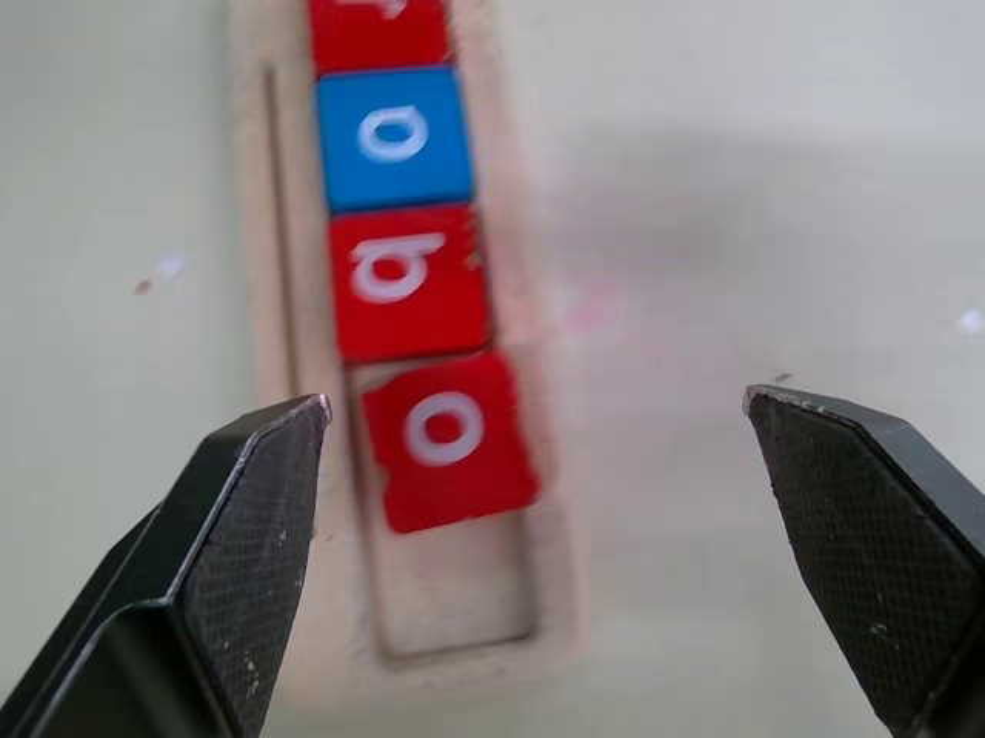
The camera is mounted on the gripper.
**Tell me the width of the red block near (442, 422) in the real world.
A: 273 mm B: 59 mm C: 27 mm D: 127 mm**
C: 27 mm

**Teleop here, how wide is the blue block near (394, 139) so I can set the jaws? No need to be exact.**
30 mm.

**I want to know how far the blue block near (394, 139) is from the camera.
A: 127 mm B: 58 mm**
A: 127 mm

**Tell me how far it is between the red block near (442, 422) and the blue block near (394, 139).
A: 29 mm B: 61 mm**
B: 61 mm

